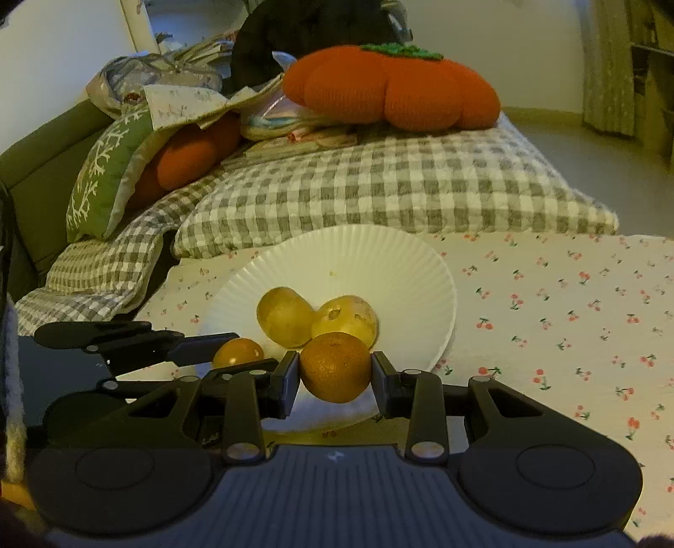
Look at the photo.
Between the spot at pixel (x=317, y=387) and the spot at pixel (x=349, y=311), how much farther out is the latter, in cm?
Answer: 9.2
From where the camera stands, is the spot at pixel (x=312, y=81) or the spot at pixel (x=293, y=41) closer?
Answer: spot at pixel (x=312, y=81)
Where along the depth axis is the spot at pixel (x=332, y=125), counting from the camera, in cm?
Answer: 52.0
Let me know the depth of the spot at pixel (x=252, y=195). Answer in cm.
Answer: 38.9
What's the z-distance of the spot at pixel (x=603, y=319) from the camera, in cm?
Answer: 19.3
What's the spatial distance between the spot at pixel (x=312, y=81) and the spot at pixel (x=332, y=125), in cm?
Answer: 14.3
